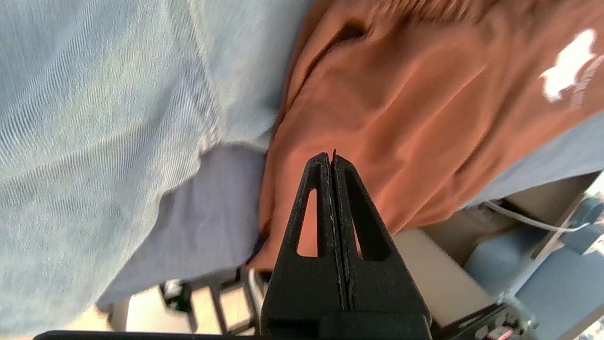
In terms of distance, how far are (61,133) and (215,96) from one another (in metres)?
0.074

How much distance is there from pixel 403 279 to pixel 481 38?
18.8 cm

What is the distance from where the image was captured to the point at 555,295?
1.142m

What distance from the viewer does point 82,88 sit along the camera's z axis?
0.454ft

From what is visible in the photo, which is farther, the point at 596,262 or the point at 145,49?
the point at 596,262

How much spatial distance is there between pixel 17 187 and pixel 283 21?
159 mm

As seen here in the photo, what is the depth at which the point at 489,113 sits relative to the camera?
24.7cm

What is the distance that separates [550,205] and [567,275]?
0.276 m

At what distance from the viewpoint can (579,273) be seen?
1.094 metres

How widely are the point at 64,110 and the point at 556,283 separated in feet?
5.046

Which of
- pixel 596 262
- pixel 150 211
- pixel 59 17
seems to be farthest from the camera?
pixel 596 262

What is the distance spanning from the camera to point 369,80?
0.595 feet

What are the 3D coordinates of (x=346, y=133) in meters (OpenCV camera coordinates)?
(0.027, -0.025, 0.186)

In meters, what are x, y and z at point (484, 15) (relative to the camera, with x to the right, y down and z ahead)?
(0.122, -0.106, 0.201)

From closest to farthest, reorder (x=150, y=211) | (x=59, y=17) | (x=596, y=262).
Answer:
(x=59, y=17)
(x=150, y=211)
(x=596, y=262)

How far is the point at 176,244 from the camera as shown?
229 mm

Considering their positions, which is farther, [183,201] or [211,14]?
[183,201]

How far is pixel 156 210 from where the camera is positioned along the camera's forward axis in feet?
0.632

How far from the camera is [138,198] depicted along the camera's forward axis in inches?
7.15

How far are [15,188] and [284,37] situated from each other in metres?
0.157

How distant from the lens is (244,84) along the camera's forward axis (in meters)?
0.164

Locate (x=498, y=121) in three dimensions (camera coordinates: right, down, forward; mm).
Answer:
(172, -46, 264)

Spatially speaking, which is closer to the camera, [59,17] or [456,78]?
[59,17]
